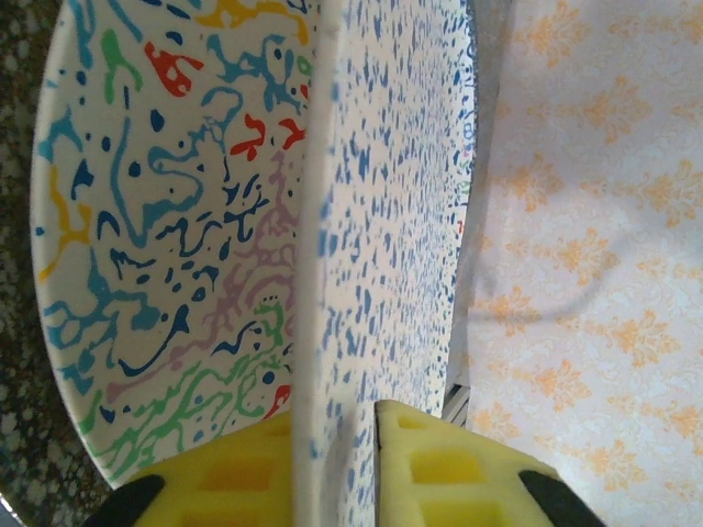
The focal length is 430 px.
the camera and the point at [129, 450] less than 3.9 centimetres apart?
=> nope
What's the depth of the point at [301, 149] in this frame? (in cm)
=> 13.9 centimetres
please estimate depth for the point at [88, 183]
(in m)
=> 0.080 metres
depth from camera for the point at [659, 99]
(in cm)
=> 38.7 centimetres
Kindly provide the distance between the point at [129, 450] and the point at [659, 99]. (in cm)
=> 48.1 centimetres
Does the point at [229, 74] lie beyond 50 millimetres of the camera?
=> yep
